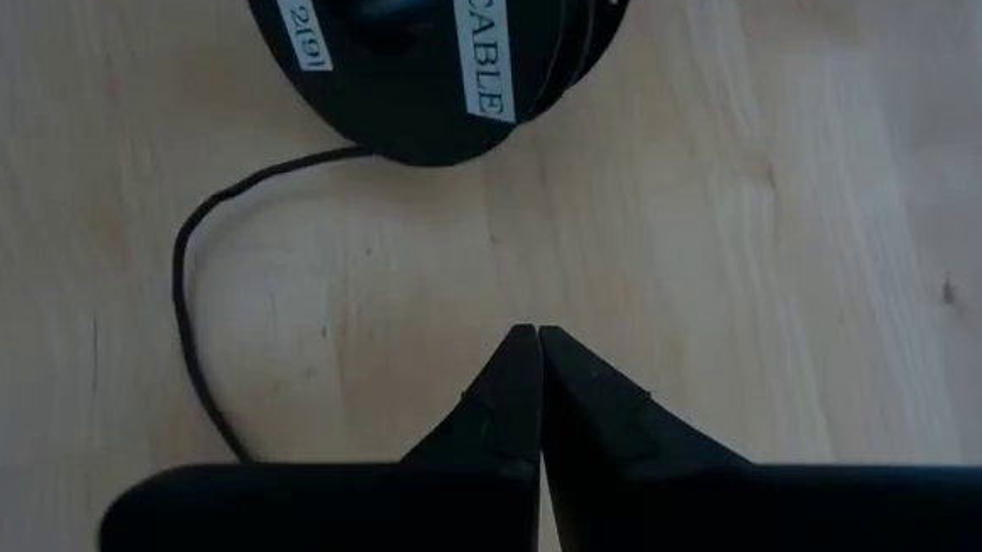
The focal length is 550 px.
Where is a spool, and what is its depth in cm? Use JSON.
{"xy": [434, 43], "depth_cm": 9.9}
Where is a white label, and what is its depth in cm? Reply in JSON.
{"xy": [486, 102], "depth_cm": 10.2}
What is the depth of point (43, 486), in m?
0.118
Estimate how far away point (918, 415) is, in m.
0.159
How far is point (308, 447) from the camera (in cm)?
12.9
